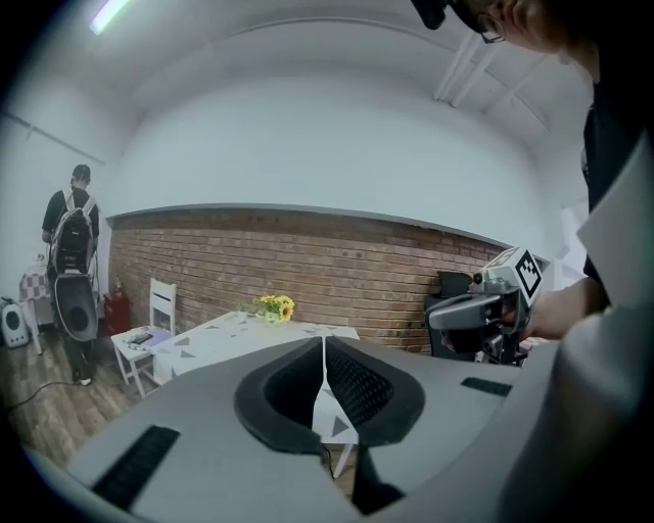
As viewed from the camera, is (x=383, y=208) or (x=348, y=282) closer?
(x=383, y=208)

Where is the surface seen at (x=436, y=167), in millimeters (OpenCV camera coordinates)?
(742, -630, 790)

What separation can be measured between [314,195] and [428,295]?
2.891ft

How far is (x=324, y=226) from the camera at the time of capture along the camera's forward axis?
94.7 cm

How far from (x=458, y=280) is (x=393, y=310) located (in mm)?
449

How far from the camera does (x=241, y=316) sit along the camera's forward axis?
0.814 meters

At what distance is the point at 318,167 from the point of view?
81.0cm

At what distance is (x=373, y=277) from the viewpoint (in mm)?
926

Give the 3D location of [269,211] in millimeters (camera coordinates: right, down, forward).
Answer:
(-364, -332, 957)

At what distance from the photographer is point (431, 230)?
93.6 centimetres

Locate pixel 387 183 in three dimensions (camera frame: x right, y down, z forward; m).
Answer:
(0.365, -0.456, 0.797)

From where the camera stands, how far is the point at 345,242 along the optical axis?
0.940m

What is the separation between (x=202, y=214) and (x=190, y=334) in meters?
0.891

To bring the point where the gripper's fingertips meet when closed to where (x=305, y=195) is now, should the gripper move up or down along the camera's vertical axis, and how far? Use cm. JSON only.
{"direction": "up", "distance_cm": 42.2}

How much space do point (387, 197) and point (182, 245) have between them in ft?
4.947

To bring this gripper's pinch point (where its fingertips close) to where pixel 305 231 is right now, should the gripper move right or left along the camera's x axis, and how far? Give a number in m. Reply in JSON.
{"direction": "left", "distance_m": 0.130}

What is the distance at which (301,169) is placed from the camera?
0.813 metres

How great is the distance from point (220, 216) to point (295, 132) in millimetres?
777

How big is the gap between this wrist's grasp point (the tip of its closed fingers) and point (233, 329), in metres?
0.781

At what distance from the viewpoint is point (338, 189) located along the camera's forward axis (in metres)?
0.804

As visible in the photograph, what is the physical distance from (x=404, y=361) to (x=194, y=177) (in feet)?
4.642

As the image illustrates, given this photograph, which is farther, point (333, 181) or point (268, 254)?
point (268, 254)

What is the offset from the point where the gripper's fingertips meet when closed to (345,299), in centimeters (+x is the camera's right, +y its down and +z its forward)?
(12.3, 17.8, 81.2)

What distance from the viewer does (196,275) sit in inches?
37.28
